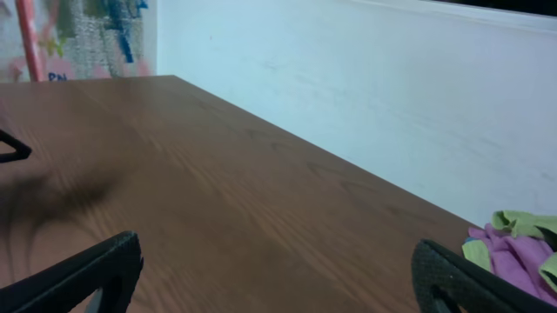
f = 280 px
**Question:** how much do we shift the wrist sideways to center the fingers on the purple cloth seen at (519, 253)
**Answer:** 31 cm to the right

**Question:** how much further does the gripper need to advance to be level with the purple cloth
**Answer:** around 21 cm

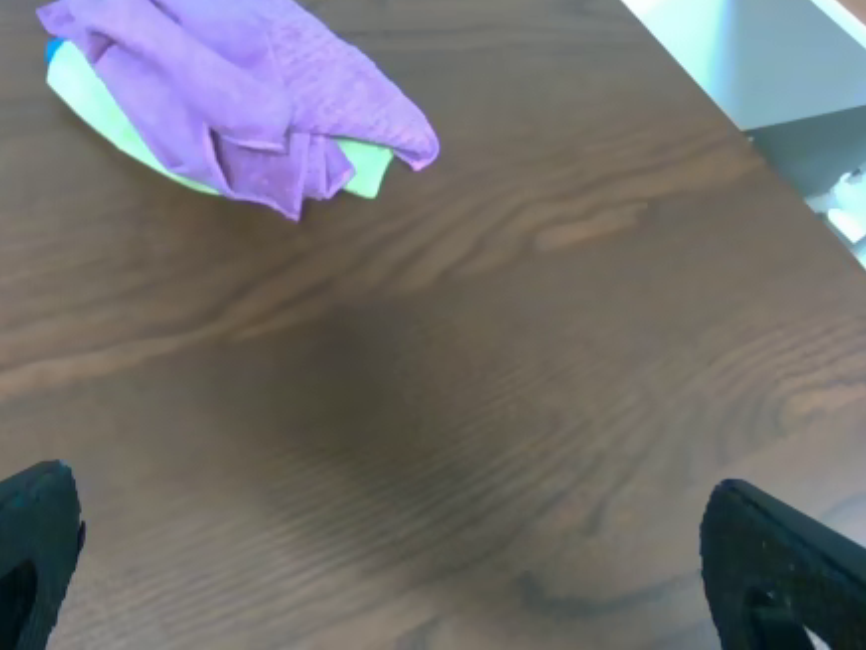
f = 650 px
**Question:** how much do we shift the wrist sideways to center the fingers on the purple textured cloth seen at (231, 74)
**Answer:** 9 cm to the left

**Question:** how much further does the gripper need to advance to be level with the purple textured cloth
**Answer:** around 31 cm

